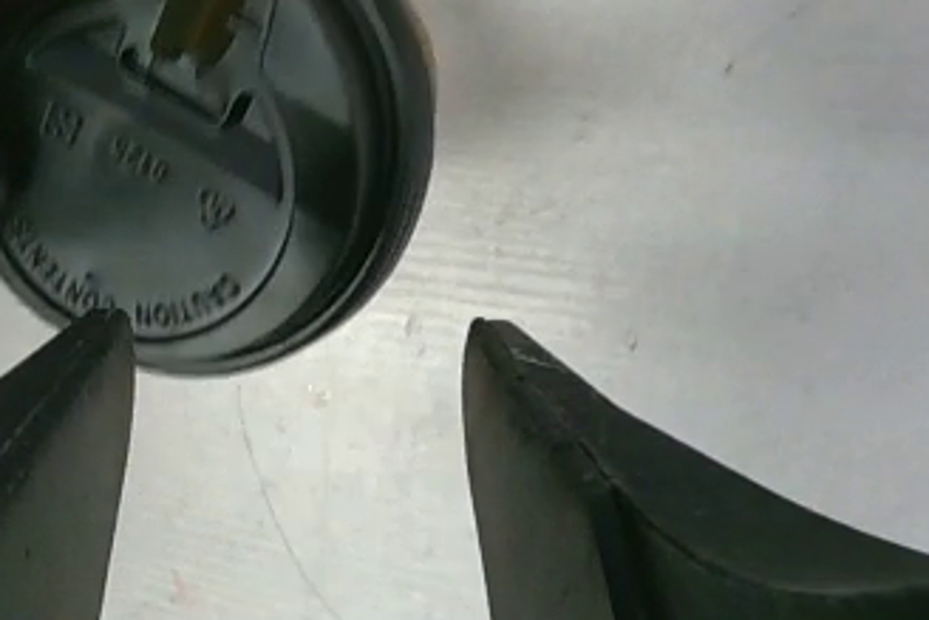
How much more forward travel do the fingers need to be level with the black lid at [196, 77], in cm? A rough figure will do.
Roughly 5 cm
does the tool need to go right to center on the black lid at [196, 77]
No
